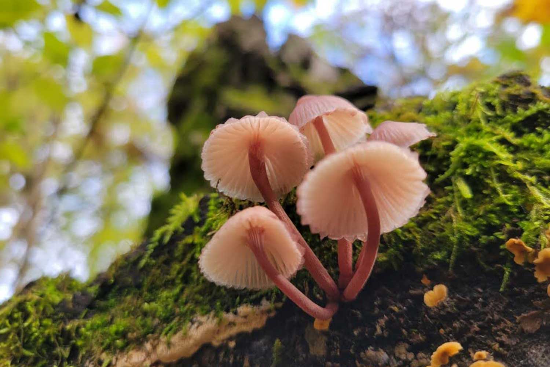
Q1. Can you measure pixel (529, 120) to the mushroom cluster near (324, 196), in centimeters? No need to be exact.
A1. approx 6 cm

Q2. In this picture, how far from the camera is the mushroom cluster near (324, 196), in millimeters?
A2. Roughly 91 mm from the viewpoint.

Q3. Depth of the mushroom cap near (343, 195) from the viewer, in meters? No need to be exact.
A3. Close to 0.09 m.

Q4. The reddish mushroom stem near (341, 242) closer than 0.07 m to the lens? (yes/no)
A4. No.

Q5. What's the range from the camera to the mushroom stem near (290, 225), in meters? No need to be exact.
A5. Somewhere near 0.10 m.

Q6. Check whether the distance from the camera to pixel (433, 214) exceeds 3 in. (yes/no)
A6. Yes.

